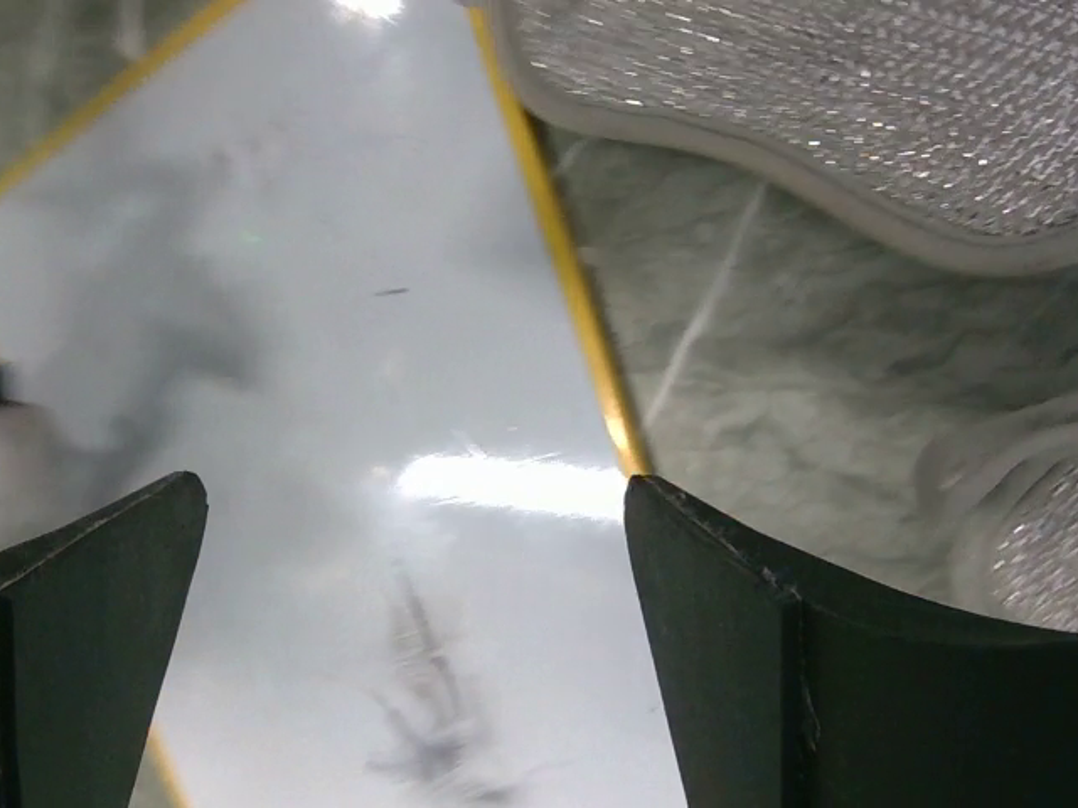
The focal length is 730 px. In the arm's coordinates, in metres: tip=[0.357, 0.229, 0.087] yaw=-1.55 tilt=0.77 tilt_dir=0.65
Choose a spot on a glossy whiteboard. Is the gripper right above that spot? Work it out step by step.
Glossy whiteboard: pixel (263, 281)
Going straight down, the gripper lands at: (551, 405)
Offset right in the picture ≈ -0.103 m
Offset up in the picture ≈ 0.030 m
Picture right, in the arm's axes = (cos(yaw), sin(yaw)) = (cos(-1.55), sin(-1.55)) = (0.021, -1.000)
Picture up, in the arm's axes = (-sin(yaw), cos(yaw)) = (1.000, 0.021)
Move = offset right × picture right + offset up × picture up = -0.103 × (0.021, -1.000) + 0.030 × (1.000, 0.021) = (0.028, 0.104) m
Target = tip + move = (0.357, 0.229) + (0.028, 0.104) = (0.385, 0.333) m
Length of the move = √(0.028² + 0.104²) = 0.108 m
Lined up (within 0.02 m)? 0.108 ≥ 0.02, so no
